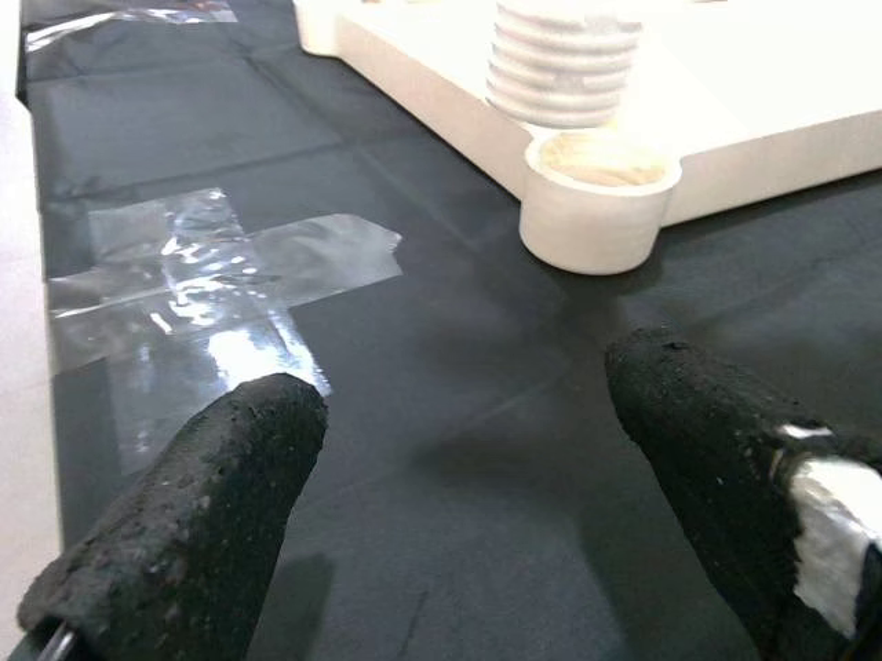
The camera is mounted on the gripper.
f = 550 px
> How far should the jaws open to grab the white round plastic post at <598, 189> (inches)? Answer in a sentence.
The white round plastic post at <598, 189> has a width of 2.1 in.
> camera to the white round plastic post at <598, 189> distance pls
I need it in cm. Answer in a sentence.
Looking through the camera, the white round plastic post at <598, 189> is about 19.7 cm away.
